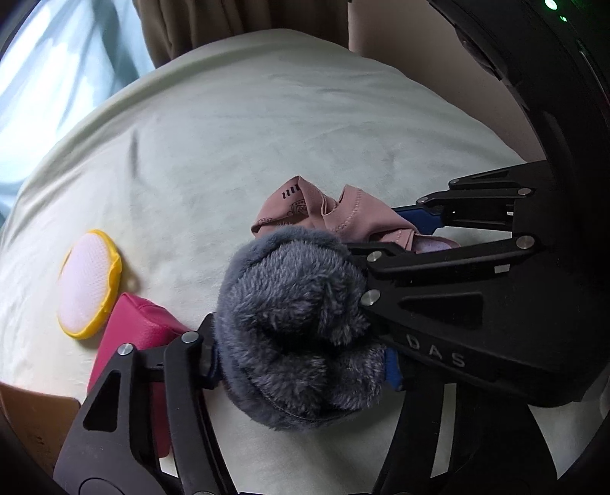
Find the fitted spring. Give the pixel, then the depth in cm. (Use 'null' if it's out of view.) null
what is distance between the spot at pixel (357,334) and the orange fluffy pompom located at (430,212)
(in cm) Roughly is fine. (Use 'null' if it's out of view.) null
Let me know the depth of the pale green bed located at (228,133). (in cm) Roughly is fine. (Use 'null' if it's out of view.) The depth is 23 cm.
